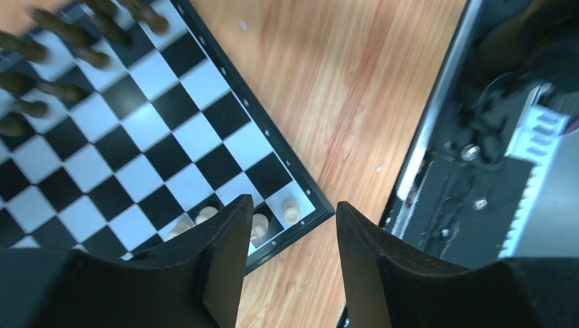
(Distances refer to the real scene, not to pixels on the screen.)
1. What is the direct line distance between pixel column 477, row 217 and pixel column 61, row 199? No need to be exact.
roughly 38 centimeters
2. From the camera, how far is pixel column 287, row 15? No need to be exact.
roughly 27 centimeters
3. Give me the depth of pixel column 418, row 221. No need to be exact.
roughly 28 centimeters
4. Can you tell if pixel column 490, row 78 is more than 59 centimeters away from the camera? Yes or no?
no
